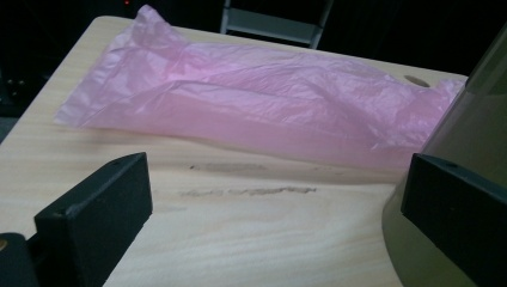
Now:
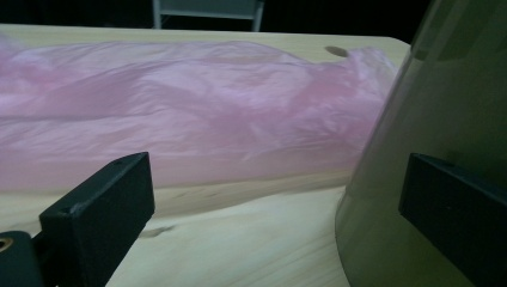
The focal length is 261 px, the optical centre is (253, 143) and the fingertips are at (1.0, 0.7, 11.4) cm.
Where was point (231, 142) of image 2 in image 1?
[362, 133]
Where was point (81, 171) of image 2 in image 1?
[264, 132]
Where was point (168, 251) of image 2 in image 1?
[317, 205]
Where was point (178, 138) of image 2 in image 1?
[331, 121]
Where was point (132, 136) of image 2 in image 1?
[301, 113]
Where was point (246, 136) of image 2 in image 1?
[370, 132]
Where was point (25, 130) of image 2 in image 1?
[237, 95]
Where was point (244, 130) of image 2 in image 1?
[367, 128]
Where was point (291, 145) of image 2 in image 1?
[404, 146]
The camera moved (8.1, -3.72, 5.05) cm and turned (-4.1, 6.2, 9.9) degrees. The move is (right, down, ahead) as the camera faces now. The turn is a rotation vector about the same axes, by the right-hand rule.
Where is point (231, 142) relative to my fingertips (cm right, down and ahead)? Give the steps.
Match in image 1: (362, 133)
Lens distortion: small
With the camera's turn undone = (362, 133) rotated by (4.1, -6.2, -9.9) degrees = (326, 99)
Disparity in x = 326 - 231 = 95 px
Pixels from centre = 326 - 253 = 73 px
Depth = (focal length · move right - pixels from centre · move ahead) / disparity = (261 · 8.1 - 73 · 5.05) / 95 = (2114.1 - 368.65) / 95 = 1745.45 / 95 = 18.4 cm
Right of the camera = (x - centre x) · depth / focal length = (231 - 253) · 18.4 / 261 = -1.6 cm
Down from the camera = (y - centre y) · depth / focal length = (142 - 143) · 18.4 / 261 = -0.1 cm
From the fingertips = (right, down, depth) - fingertips = (-1.6, -0.1, 18.4) - (1.0, 0.7, 11.4) = (-2.6, -0.8, 7.0) cm
If I closed now, would that point be between the fingertips? no
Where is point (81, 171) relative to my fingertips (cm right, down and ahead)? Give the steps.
Match in image 1: (264, 132)
Lens distortion: small
With the camera's turn undone = (264, 132) rotated by (4.1, -6.2, -9.9) degrees = (232, 114)
Disparity in x = 232 - 81 = 151 px
Pixels from centre = 232 - 253 = -21 px
Depth = (focal length · move right - pixels from centre · move ahead) / disparity = (261 · 8.1 - (-21) · 5.05) / 151 = (2114.1 - (-106.05)) / 151 = 2220.15 / 151 = 14.7 cm
Right of the camera = (x - centre x) · depth / focal length = (81 - 253) · 14.7 / 261 = -9.7 cm
Down from the camera = (y - centre y) · depth / focal length = (171 - 143) · 14.7 / 261 = 1.6 cm
From the fingertips = (right, down, depth) - fingertips = (-9.7, 1.6, 14.7) - (1.0, 0.7, 11.4) = (-10.7, 0.9, 3.3) cm
If I closed now, would that point be between the fingertips? no
